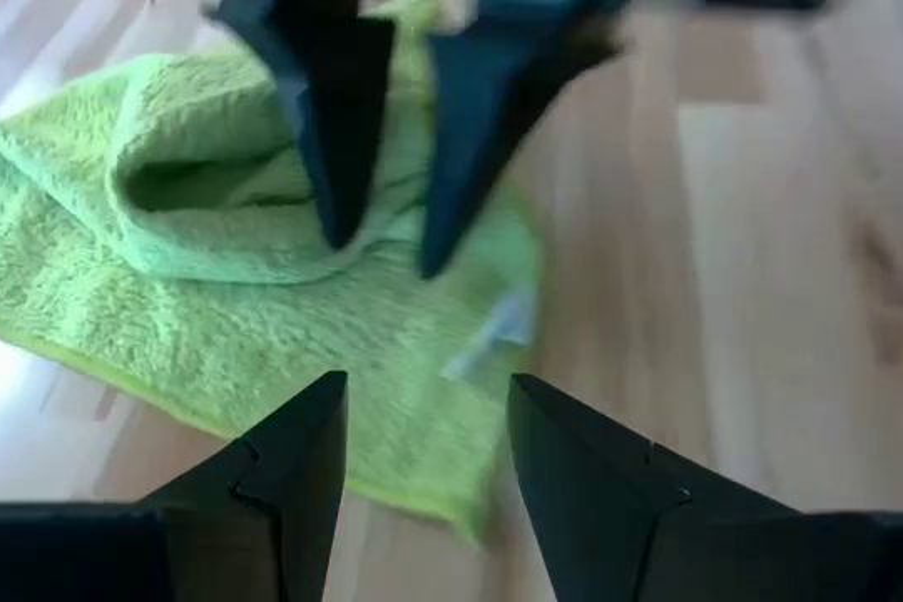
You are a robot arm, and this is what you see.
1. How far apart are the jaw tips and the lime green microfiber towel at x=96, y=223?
The gap is 0.156 metres.
